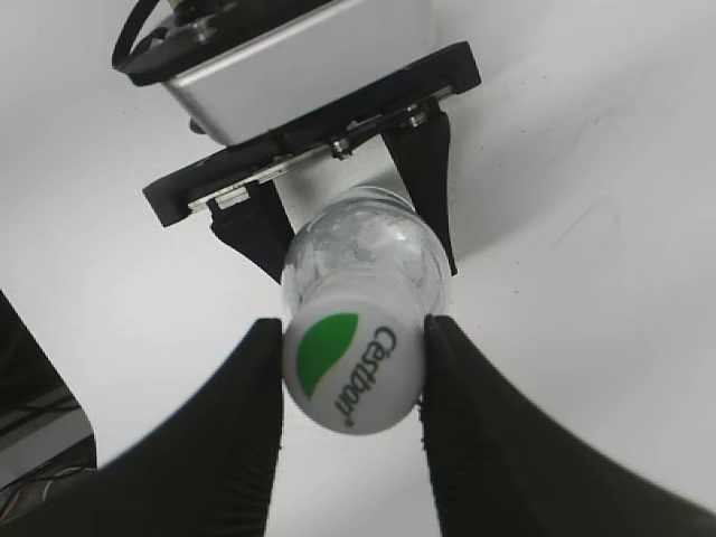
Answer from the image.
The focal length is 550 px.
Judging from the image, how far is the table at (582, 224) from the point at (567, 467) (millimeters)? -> About 231 mm, straight-line.
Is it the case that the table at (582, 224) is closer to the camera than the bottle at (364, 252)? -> no
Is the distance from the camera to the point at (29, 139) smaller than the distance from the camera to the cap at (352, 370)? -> no
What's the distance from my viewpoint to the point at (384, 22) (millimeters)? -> 131 mm or so.
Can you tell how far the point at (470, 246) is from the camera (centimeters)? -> Estimated at 28.6 cm.
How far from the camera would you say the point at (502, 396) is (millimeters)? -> It's 86 mm away.
